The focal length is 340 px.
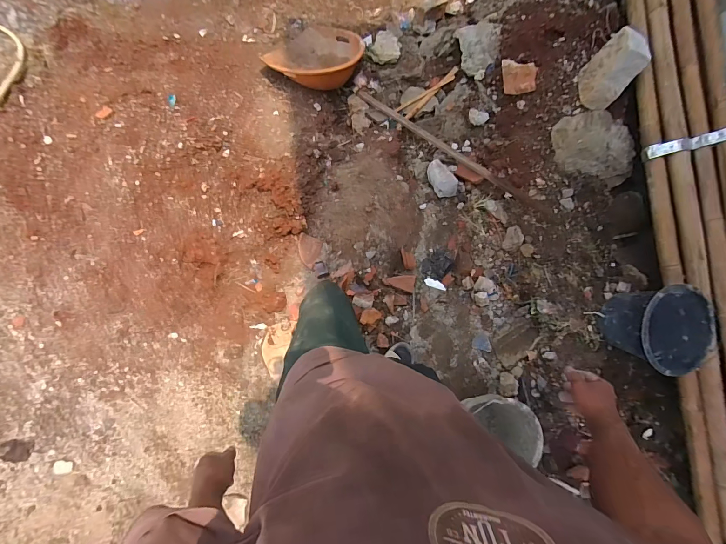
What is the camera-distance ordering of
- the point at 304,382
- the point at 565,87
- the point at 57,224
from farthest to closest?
1. the point at 565,87
2. the point at 57,224
3. the point at 304,382

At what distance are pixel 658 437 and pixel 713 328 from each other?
1.679 ft

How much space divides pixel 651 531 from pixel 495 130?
1441 mm

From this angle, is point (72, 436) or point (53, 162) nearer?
point (72, 436)

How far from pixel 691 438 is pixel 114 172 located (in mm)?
2178

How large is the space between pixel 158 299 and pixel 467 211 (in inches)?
46.43

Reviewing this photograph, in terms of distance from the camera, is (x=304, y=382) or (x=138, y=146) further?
(x=138, y=146)

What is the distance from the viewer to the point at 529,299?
125.4cm

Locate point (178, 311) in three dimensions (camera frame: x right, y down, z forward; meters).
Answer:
(-0.639, 0.138, 1.185)

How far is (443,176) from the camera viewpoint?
1.357 meters

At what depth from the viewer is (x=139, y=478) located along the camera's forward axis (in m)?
1.051

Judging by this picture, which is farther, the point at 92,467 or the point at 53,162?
the point at 53,162

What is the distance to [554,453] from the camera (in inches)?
47.96

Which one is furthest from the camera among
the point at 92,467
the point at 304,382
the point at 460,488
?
the point at 92,467

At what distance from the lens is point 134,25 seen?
5.292ft

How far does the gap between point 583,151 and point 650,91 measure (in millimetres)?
287

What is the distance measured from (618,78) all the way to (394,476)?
153.7cm

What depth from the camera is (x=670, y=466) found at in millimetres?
1223

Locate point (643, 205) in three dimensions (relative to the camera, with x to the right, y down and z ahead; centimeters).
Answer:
(110.8, -26.3, 134.6)

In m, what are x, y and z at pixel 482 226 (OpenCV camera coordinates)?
(0.476, -0.182, 1.356)

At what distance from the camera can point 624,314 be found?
1081mm

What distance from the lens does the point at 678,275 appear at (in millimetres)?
1165

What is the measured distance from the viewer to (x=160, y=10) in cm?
166.9
